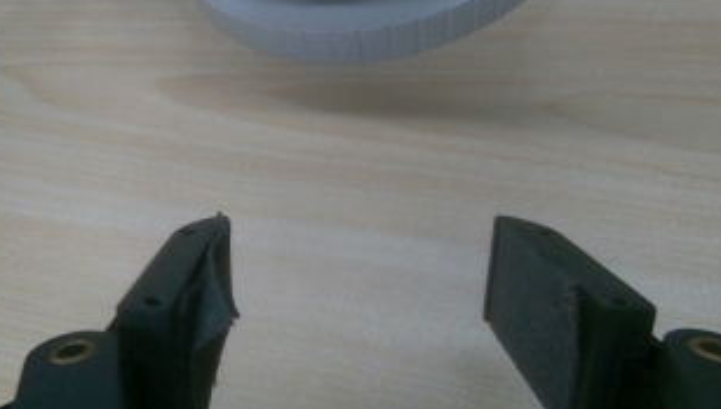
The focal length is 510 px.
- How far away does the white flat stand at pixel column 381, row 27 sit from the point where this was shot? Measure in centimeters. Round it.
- Depth: 18 cm.
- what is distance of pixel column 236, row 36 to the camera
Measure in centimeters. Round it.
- Around 20 cm.
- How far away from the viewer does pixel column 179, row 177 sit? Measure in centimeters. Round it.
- Maybe 18 cm.
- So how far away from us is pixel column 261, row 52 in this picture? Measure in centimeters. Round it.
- Looks like 20 cm.
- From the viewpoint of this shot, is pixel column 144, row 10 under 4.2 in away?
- No
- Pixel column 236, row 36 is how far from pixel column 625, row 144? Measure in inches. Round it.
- About 6 in apart.
